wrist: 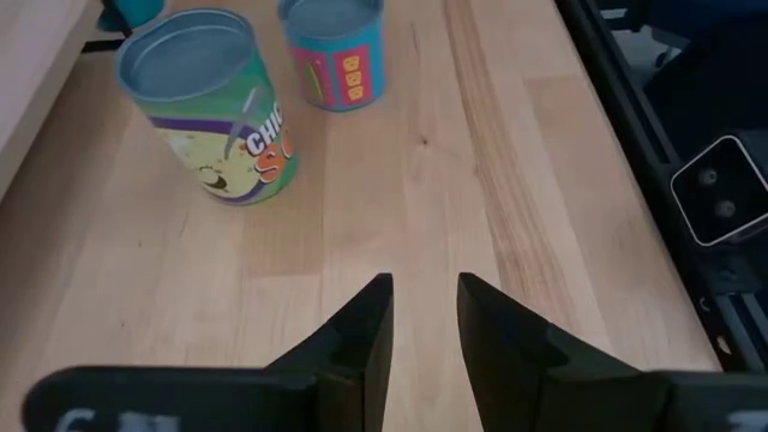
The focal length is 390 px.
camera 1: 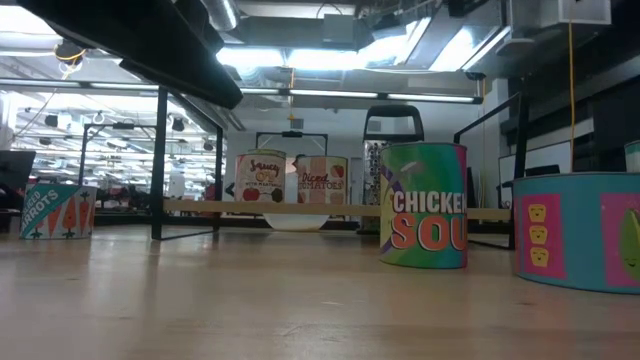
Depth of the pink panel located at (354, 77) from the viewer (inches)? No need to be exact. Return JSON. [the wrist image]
{"answer_in": 10}

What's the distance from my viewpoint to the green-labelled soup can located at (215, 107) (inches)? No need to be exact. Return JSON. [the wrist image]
{"answer_in": 7}

